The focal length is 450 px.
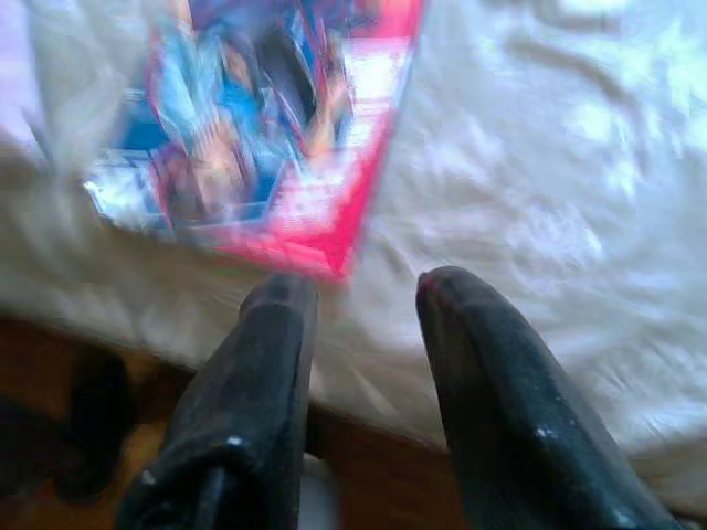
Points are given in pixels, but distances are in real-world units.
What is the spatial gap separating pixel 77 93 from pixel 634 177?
356 mm

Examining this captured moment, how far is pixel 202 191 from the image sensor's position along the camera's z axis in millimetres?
259

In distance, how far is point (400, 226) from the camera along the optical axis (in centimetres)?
27.6

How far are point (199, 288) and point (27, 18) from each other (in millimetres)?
200

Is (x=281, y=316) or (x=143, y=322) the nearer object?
(x=281, y=316)

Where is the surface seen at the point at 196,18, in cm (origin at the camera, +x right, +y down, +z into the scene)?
(-9.9, -15.4, 27.8)

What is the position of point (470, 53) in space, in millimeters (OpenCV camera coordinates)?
(79, -141, 299)

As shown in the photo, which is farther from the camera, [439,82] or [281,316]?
[439,82]

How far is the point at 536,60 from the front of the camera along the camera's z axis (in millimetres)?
302

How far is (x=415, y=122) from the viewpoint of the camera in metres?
0.286

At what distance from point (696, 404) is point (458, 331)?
283 mm

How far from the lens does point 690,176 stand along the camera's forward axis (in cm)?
29.3

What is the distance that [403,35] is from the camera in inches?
11.46

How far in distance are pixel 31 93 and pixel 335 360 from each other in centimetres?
24.9

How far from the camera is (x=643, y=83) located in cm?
30.4

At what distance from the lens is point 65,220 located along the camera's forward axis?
27.0cm

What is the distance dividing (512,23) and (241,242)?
23.8 cm

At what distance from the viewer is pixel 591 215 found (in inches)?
11.19

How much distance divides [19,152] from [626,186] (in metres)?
0.378

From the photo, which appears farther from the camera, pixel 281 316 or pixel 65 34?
pixel 65 34

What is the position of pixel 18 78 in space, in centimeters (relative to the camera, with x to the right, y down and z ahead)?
(-20.3, -11.1, 26.8)
